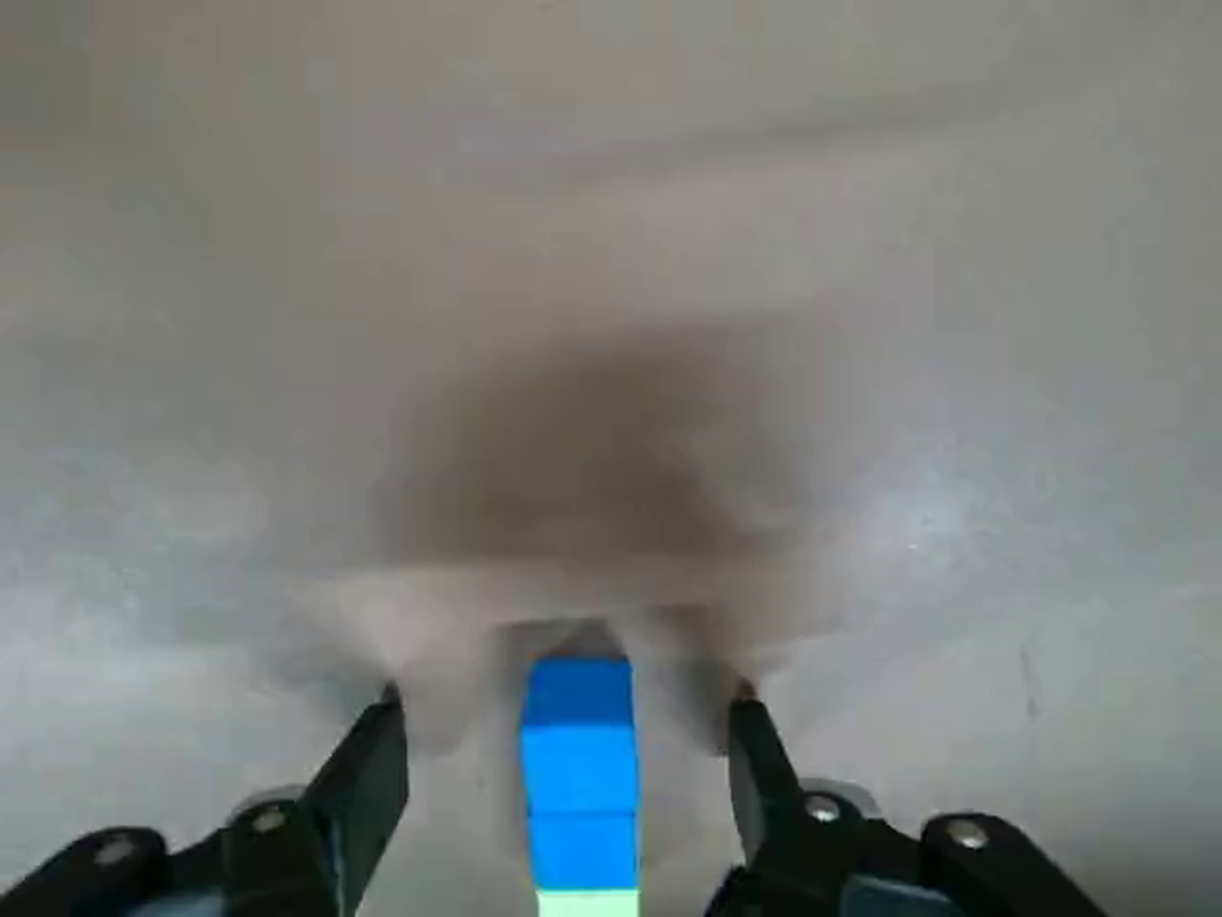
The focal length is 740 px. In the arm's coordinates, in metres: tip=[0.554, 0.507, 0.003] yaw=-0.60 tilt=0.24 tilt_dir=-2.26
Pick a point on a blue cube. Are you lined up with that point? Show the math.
Blue cube: pixel (577, 734)
Where the gripper would land: (573, 720)
Gap right in the image ≈ 0.004 m
Gap up in the image ≈ 0.019 m
Image right, in the arm's axes = (cos(yaw), sin(yaw)) = (cos(-0.60), sin(-0.60)) = (0.825, -0.565)
Image up, in the arm's axes = (-sin(yaw), cos(yaw)) = (0.565, 0.825)
Move = gap right · image right + gap up · image up = 0.004 · (0.825, -0.565) + 0.019 · (0.565, 0.825) = (0.014, 0.013) m
Target = tip + move = (0.554, 0.507) + (0.014, 0.013) = (0.568, 0.520) m
Length of the move = √(0.014² + 0.013²) = 0.019 m
Lined up (within 0.02 m)? 0.019 < 0.02, so yes
